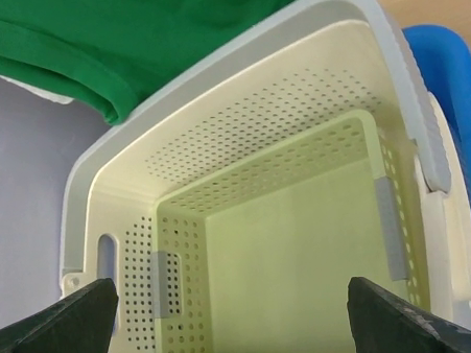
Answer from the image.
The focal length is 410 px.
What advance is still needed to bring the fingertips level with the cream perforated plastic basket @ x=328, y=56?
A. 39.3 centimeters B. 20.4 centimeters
B. 20.4 centimeters
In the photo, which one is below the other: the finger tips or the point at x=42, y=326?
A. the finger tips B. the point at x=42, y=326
B. the point at x=42, y=326
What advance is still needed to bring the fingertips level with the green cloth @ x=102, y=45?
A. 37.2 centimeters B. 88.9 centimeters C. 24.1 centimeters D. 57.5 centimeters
C. 24.1 centimeters
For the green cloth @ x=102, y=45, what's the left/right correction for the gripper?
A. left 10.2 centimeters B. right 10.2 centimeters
A. left 10.2 centimeters
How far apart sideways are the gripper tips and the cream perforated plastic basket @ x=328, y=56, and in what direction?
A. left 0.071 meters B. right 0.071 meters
B. right 0.071 meters
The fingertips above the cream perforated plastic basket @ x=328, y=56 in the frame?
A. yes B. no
B. no
